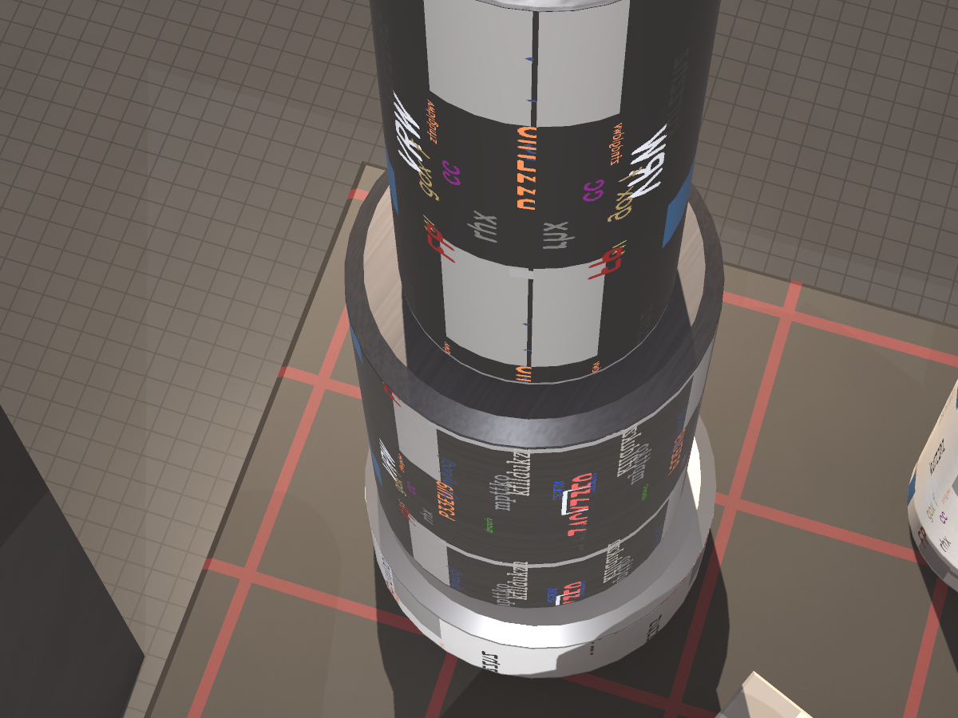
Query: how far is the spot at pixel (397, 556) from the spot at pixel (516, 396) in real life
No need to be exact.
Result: About 12 cm.
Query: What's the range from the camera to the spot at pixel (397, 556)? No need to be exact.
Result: I'd say 50 cm.
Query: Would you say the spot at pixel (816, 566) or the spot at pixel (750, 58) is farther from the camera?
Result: The spot at pixel (750, 58) is deeper.
